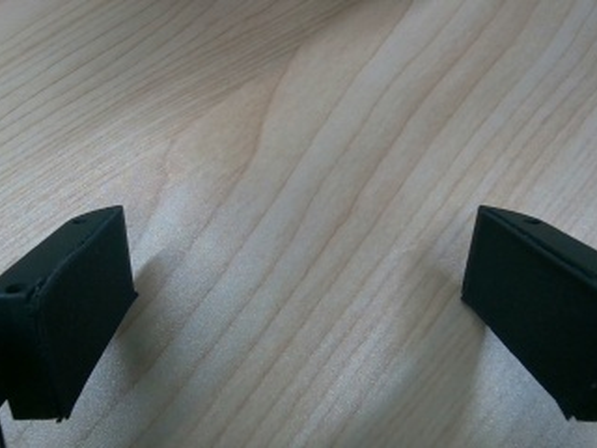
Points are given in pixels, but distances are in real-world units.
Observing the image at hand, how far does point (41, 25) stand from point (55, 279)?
120mm

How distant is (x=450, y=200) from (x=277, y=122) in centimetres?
5.5

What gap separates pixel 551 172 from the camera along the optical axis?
0.122 m

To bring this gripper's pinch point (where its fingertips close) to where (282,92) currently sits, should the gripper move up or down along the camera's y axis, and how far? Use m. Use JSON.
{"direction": "up", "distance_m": 0.049}

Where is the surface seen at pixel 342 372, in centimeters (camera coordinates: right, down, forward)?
(1.0, 3.4, 9.4)

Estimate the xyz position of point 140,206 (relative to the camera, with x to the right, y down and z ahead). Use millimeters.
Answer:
(-43, -5, 108)

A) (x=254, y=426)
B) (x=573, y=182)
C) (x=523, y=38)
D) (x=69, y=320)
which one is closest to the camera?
(x=69, y=320)

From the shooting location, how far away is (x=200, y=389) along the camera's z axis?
0.294 feet

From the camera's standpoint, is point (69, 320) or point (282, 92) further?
point (282, 92)

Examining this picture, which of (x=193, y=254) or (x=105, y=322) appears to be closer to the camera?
(x=105, y=322)

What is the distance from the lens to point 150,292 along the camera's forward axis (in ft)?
0.322

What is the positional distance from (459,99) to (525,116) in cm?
2.0

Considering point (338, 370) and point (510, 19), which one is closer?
point (338, 370)

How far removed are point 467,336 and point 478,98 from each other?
0.250 feet

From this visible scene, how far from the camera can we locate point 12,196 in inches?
4.17

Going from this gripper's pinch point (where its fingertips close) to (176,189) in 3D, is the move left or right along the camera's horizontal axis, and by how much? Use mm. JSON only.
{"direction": "left", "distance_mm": 34}

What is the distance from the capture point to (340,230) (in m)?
0.109

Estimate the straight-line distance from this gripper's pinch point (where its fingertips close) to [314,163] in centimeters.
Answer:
2.6

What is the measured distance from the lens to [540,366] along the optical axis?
0.073m

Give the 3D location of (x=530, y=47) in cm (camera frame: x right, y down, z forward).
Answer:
(7.9, -6.0, 14.4)

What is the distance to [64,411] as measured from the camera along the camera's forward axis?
0.063m

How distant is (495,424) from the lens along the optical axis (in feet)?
0.300

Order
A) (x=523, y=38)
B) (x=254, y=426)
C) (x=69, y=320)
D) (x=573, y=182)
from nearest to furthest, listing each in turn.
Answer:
1. (x=69, y=320)
2. (x=254, y=426)
3. (x=573, y=182)
4. (x=523, y=38)

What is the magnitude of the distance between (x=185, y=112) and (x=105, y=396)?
8.1 centimetres

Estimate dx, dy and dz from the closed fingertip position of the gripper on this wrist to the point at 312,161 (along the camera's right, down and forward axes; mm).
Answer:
(4, -26, 4)

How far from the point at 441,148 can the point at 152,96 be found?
0.090 m

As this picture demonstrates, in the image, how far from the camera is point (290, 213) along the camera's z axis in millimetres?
110
